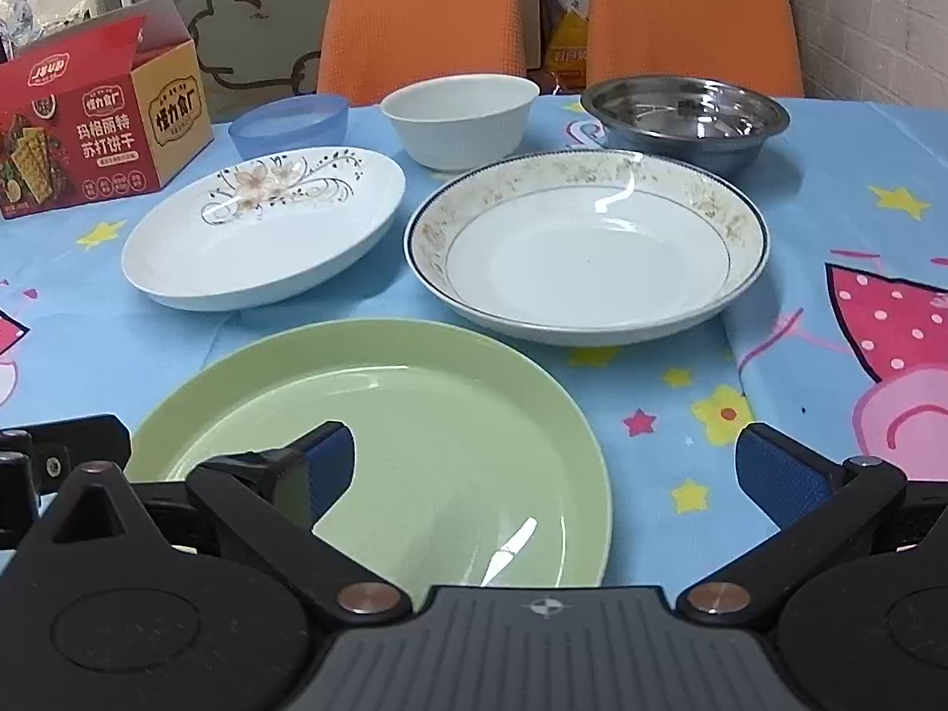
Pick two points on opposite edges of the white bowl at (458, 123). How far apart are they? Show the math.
Actual size ≈ 9.2 cm
Opposite edges: (398, 135), (529, 107)
Size in the image = √((529 - 398)² + (135 - 107)²) = 134 px
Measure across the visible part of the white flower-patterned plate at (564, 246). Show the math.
Actual size ≈ 17.3 cm
Opposite edges: (406, 253), (768, 243)
Size in the image = √((768 - 406)² + (253 - 243)²) = 362 px
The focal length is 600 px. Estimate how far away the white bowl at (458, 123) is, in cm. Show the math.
Distance = focal length × actual size / size in the image = 600 × 9.2 / 134 = 41.2 cm
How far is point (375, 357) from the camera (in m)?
0.247
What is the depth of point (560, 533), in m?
0.179
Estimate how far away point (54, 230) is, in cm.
38.8
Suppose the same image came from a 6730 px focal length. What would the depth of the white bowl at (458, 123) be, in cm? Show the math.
Distance = focal length × actual size / size in the image = 6730 × 9.2 / 134 = 462.1 cm
